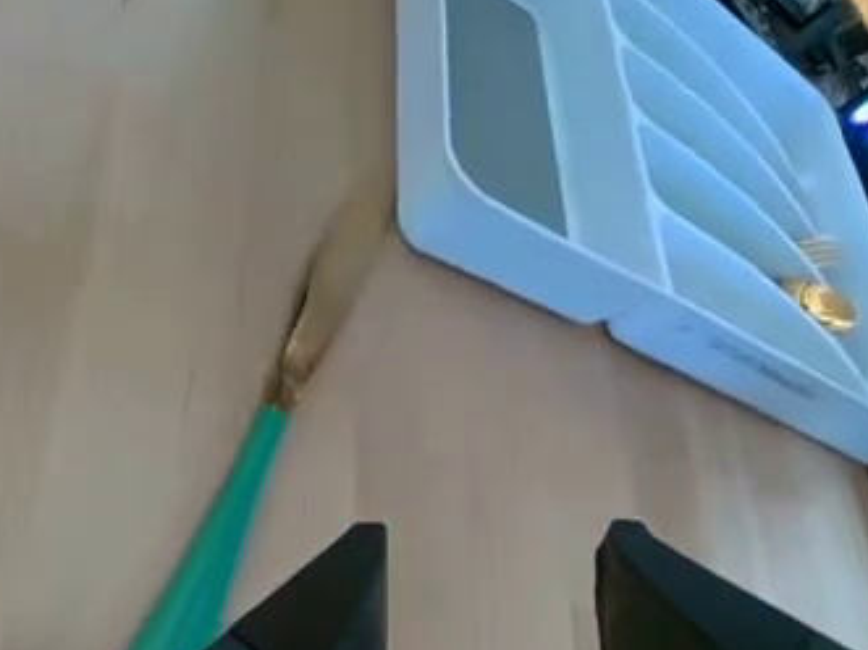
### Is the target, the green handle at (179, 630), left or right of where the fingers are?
Left

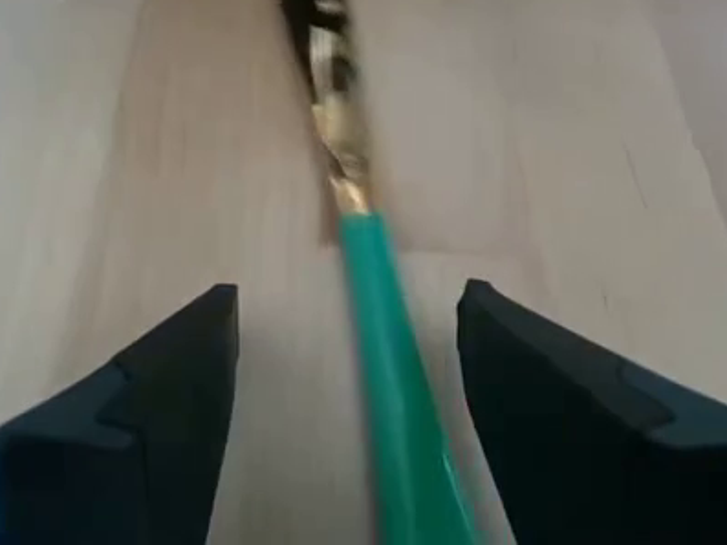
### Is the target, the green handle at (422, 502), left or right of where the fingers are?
Right

